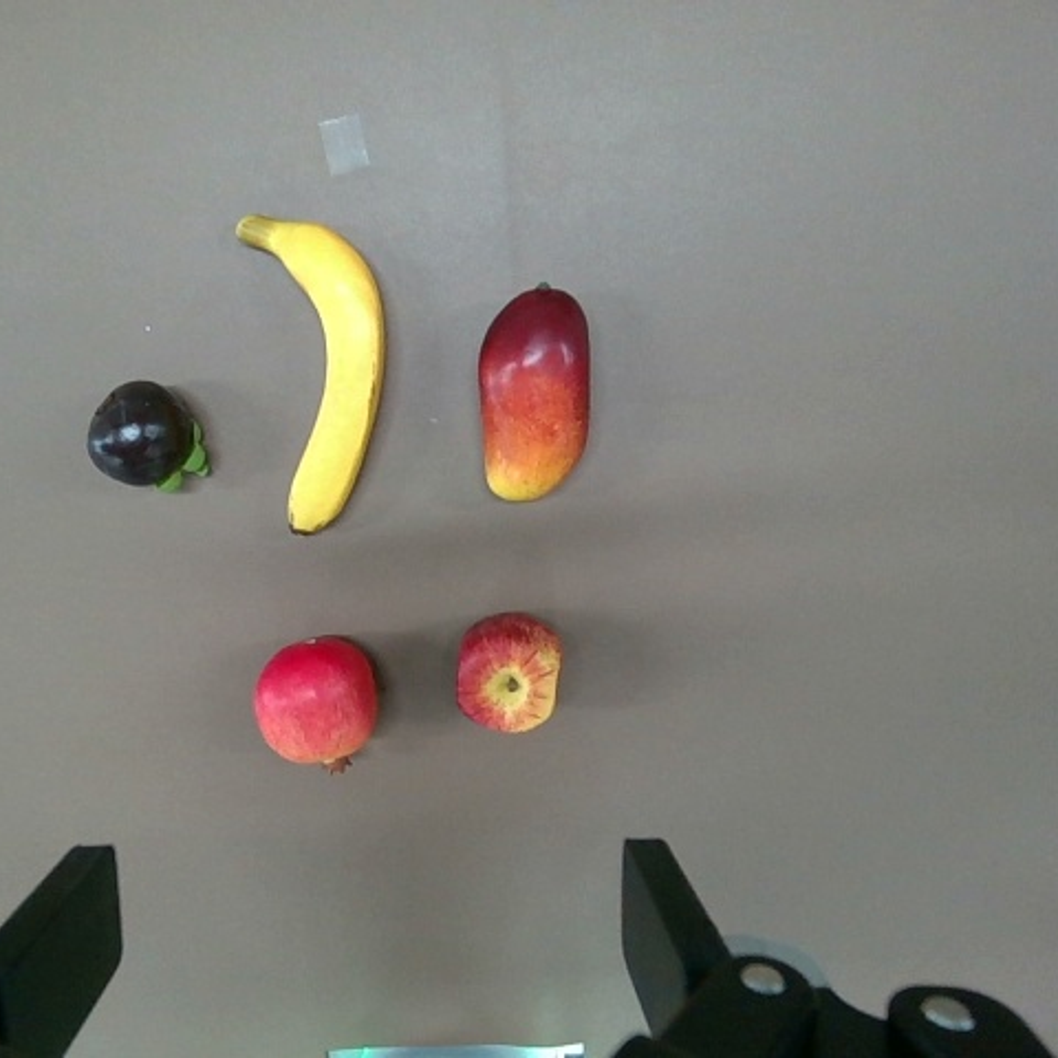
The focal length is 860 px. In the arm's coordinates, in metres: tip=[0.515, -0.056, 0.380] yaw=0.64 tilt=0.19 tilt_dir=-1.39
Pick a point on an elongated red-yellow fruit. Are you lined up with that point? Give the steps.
Elongated red-yellow fruit: at (534, 364)
Spot straight below the gripper: (464, 481)
Gap right in the image ≈ 0.041 m
Gap up in the image ≈ 0.075 m
Image right, in the arm's axes = (cos(yaw), sin(yaw)) = (cos(0.64), sin(0.64)) = (0.802, 0.597)
Image up, in the arm's axes = (-sin(yaw), cos(yaw)) = (-0.597, 0.802)
Move = gap right × image right + gap up × image up = 0.041 × (0.802, 0.597) + 0.075 × (-0.597, 0.802) = (-0.012, 0.085) m
Goal = tip + move = (0.515, -0.056) + (-0.012, 0.085) = (0.503, 0.029) m
Length of the move = √((-0.012)² + 0.085²) = 0.086 m
Lined up (within 0.02 m)? 0.086 ≥ 0.02, so no
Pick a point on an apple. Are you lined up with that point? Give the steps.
Apple: at (508, 660)
Spot straight below the gripper: (464, 481)
Gap right in the image ≈ 0.028 m
Gap up in the image ≈ -0.097 m
Image right, in the arm's axes = (cos(yaw), sin(yaw)) = (cos(0.64), sin(0.64)) = (0.802, 0.597)
Image up, in the arm's axes = (-sin(yaw), cos(yaw)) = (-0.597, 0.802)
Move = gap right × image right + gap up × image up = 0.028 × (0.802, 0.597) + (-0.097) × (-0.597, 0.802) = (0.080, -0.061) m
Goal = tip + move = (0.515, -0.056) + (0.080, -0.061) = (0.595, -0.117) m
Length of the move = √(0.080² + (-0.061)²) = 0.101 m
Lined up (within 0.02 m)? 0.101 ≥ 0.02, so no
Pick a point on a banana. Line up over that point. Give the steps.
Banana: at (322, 263)
Spot straight below the gripper: (464, 481)
Gap right in the image ≈ -0.079 m
Gap up in the image ≈ 0.132 m
Image right, in the arm's axes = (cos(yaw), sin(yaw)) = (cos(0.64), sin(0.64)) = (0.802, 0.597)
Image up, in the arm's axes = (-sin(yaw), cos(yaw)) = (-0.597, 0.802)
Move = gap right × image right + gap up × image up = -0.079 × (0.802, 0.597) + 0.132 × (-0.597, 0.802) = (-0.142, 0.059) m
Goal = tip + move = (0.515, -0.056) + (-0.142, 0.059) = (0.373, 0.003) m
Length of the move = √((-0.142)² + 0.059²) = 0.154 m
Lined up before the move (within 0.02 m)? 0.154 ≥ 0.02, so no
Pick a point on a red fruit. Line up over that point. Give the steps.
Red fruit: at (318, 695)
Spot straight below the gripper: (464, 481)
Gap right in the image ≈ -0.086 m
Gap up in the image ≈ -0.119 m
Image right, in the arm's axes = (cos(yaw), sin(yaw)) = (cos(0.64), sin(0.64)) = (0.802, 0.597)
Image up, in the arm's axes = (-sin(yaw), cos(yaw)) = (-0.597, 0.802)
Move = gap right × image right + gap up × image up = -0.086 × (0.802, 0.597) + (-0.119) × (-0.597, 0.802) = (0.002, -0.147) m
Goal = tip + move = (0.515, -0.056) + (0.002, -0.147) = (0.517, -0.203) m
Length of the move = √(0.002² + (-0.147)²) = 0.147 m
Lined up before the move (within 0.02 m)? 0.147 ≥ 0.02, so no
